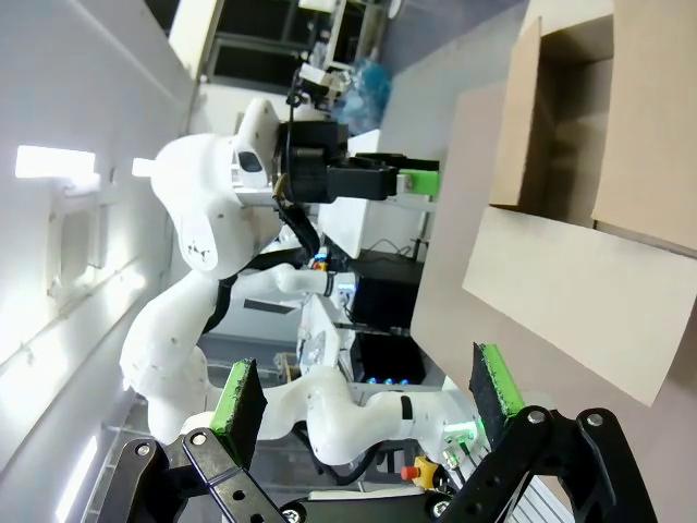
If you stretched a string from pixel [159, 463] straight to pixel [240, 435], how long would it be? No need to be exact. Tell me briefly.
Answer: Just about 29 mm.
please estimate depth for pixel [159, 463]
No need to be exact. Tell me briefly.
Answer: I'd estimate 91 mm.
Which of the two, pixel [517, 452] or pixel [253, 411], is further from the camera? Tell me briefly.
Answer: The more distant is pixel [253, 411].
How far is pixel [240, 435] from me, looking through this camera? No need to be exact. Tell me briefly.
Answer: It's roughly 115 mm from the lens.
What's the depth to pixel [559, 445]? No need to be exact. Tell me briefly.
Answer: Depth: 92 mm.
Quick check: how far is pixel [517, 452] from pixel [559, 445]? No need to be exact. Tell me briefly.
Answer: Around 20 mm.
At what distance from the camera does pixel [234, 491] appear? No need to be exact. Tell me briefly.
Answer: 80 mm, roughly.
